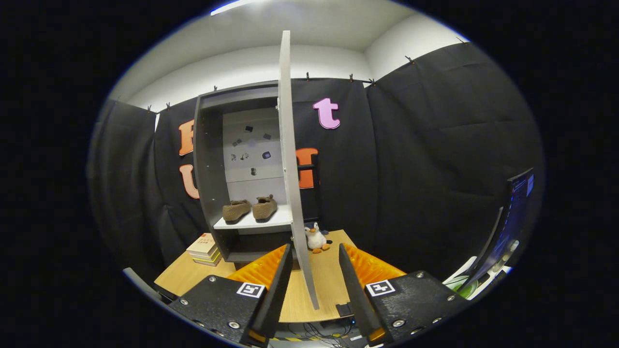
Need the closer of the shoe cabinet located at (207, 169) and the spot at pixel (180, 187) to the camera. shoe cabinet located at (207, 169)
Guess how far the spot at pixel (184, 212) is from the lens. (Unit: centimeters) 84.4
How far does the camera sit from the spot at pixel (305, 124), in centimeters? 88.6
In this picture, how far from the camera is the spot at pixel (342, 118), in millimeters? 914
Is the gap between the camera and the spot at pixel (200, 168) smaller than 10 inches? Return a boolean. False
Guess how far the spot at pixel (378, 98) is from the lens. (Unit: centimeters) 85.6
